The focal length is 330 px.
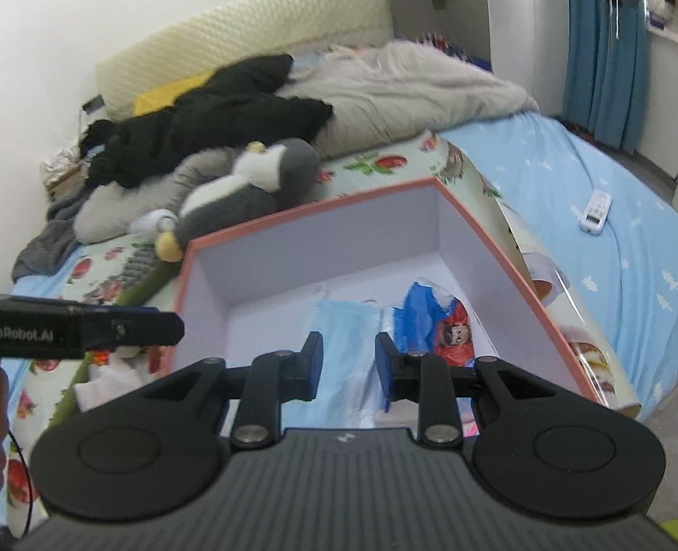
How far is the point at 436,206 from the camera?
0.382 m

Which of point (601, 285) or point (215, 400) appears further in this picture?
point (601, 285)

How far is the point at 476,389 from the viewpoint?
81 mm

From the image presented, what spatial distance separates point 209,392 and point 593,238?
53.1cm

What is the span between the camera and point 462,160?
0.514 m

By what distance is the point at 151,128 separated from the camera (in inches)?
25.56

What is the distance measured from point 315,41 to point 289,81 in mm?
923

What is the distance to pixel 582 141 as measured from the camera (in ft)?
1.940

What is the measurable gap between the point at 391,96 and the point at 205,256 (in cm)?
62.0

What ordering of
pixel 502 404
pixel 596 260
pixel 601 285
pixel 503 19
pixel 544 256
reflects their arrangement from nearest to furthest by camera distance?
pixel 502 404
pixel 544 256
pixel 601 285
pixel 596 260
pixel 503 19

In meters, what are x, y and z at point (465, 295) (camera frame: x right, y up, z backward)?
(0.151, -0.025, -0.368)

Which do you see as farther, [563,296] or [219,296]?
[219,296]

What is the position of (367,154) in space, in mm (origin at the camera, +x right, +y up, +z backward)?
(60, 261, -670)

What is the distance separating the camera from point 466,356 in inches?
11.98

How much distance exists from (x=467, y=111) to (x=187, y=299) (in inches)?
29.16

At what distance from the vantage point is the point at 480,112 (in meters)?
0.693

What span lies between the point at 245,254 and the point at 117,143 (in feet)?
1.907

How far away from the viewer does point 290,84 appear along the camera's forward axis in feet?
2.949

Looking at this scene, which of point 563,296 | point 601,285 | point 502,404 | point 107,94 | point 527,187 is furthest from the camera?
point 107,94

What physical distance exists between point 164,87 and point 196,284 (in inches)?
67.38

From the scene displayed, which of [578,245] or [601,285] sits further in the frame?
[578,245]

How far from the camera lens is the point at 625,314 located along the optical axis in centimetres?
28.4

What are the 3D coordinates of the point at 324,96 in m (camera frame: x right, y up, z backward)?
(-0.039, 0.444, -0.722)
